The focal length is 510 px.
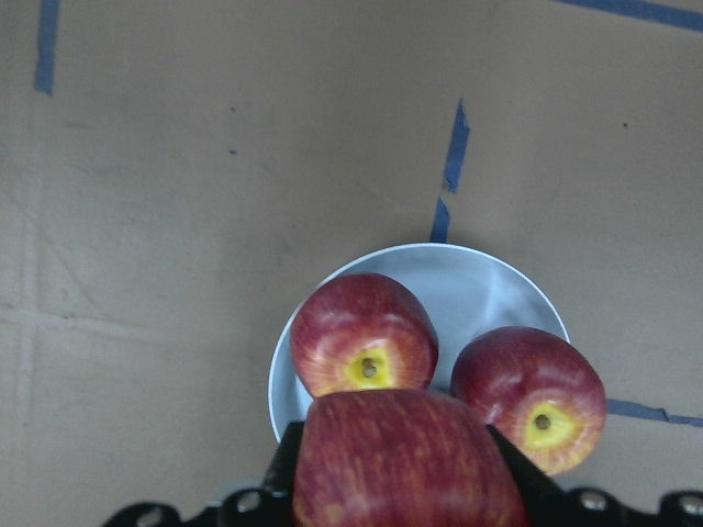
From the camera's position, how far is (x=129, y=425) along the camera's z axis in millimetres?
325

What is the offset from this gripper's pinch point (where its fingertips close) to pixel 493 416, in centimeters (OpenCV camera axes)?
(5.8, 1.8, 9.5)

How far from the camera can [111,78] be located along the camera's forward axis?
28.2 cm

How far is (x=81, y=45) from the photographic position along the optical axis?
279mm

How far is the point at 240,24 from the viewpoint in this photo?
0.279m

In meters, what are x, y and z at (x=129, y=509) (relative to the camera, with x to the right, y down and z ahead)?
(-0.046, 0.050, 0.104)

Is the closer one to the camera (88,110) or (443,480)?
(443,480)

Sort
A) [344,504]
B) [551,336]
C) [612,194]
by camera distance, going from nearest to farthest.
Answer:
[344,504] → [551,336] → [612,194]

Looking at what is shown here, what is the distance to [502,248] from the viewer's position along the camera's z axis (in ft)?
1.009

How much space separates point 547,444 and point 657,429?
13.3 cm

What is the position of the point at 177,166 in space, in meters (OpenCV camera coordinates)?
(-0.101, -0.057, 0.293)

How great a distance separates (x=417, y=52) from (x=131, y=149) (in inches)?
6.75

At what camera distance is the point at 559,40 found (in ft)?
0.938

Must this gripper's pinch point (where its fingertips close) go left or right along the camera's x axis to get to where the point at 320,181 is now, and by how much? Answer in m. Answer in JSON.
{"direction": "left", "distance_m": 0.031}

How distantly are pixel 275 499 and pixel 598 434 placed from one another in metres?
0.209

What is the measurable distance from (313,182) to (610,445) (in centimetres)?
26.0

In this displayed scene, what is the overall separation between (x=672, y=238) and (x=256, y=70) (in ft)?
0.873

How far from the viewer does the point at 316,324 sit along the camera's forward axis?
24.6cm

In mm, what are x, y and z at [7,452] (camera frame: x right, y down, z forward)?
(-223, 121, 326)

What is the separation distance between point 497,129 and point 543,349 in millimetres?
127

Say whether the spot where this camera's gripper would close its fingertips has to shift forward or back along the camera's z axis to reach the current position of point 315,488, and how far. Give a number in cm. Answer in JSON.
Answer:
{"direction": "back", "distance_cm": 4.5}

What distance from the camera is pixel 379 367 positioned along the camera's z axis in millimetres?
245

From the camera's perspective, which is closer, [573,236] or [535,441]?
[535,441]

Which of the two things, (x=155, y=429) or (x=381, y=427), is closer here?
(x=381, y=427)

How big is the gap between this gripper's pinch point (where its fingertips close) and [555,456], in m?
0.138

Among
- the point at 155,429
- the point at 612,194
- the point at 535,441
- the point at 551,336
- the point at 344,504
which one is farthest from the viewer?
the point at 155,429

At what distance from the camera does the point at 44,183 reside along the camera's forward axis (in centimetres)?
29.3
